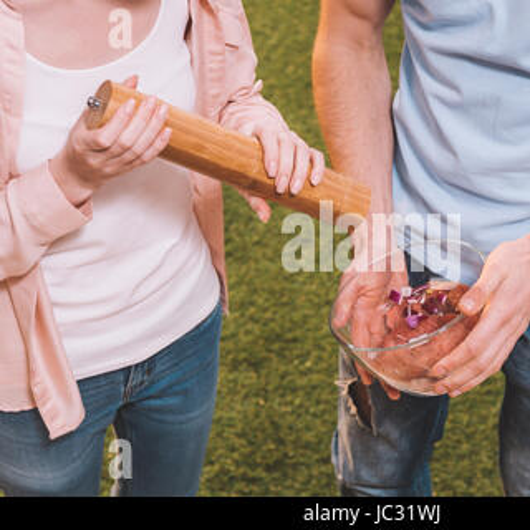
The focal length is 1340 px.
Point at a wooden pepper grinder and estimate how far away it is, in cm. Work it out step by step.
Position in the image: (232, 158)
Edge pixels: (90, 98), (365, 214)
Span in pixels = √((365 − 90)² + (214 − 98)²) = 298 px
True span ≈ 34.0 cm
Distance = focal length × true span / span in pixels = 1340 × 34.0 / 298 = 152.9 cm
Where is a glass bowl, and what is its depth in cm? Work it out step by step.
Position in the image: (408, 342)
Edge pixels: (375, 375), (466, 242)
Span in pixels = √((466 − 375)² + (375 − 242)²) = 161 px
True span ≈ 20.1 cm
Distance = focal length × true span / span in pixels = 1340 × 20.1 / 161 = 167.3 cm
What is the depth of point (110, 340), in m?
1.762
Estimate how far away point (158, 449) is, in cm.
199.1
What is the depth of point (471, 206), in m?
1.813
